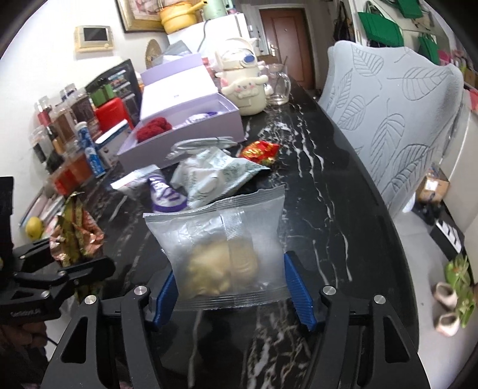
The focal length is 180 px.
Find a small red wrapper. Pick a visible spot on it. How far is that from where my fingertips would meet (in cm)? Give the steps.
Where the fingertips would meet: at (236, 255), depth ≈ 12.9 cm
Small red wrapper: at (261, 151), depth ≈ 22.1 cm
Forward = object depth - fingertip depth = 22.1 - 12.9 = 9.2 cm
Right of the fingertips ≈ 3.2 cm
Down from the fingertips ≈ -10.1 cm
Straight-line distance = √(forward² + right² + down²) = √(9.2² + 3.2² + (-10.1)²) = 14.0 cm
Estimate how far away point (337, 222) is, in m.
0.158
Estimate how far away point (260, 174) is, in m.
0.231
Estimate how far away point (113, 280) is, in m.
0.160
